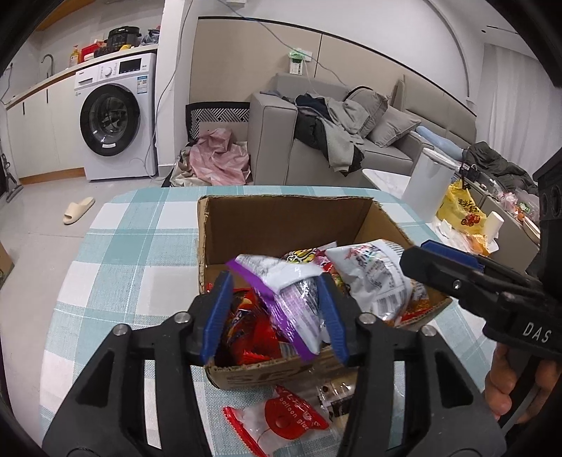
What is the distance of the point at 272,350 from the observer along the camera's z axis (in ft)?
0.420

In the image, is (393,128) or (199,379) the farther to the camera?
(393,128)

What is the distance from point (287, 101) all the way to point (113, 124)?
1457mm

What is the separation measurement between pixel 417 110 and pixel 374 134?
1180mm

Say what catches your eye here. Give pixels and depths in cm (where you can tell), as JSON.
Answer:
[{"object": "checked tablecloth", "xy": [133, 253], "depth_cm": 30.1}, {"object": "yellow bag", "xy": [460, 210], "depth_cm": 71.3}, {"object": "purple-and-white snack bag", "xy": [291, 299]}, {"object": "cardboard box", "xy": [281, 202], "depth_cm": 25.8}, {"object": "red-and-clear packet", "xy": [281, 418]}, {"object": "white bin", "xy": [425, 183], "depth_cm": 68.4}]

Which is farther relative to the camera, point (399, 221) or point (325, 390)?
point (399, 221)

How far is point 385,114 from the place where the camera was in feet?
5.554

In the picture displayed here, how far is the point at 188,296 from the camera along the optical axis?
263mm

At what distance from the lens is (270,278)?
0.407ft

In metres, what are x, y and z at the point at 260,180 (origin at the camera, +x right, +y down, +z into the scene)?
(-0.110, -0.290, 1.555)

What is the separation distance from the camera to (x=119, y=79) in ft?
3.242

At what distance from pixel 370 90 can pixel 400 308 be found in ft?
6.991

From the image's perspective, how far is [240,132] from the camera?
203.9 cm

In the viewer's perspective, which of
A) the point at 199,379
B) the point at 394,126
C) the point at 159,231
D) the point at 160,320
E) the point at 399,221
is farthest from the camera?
the point at 394,126

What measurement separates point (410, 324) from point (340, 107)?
185.1 centimetres

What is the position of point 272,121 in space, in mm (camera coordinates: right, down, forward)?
(-18, -637, 1292)

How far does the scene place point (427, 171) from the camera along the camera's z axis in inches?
25.83

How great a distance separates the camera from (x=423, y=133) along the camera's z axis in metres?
1.990
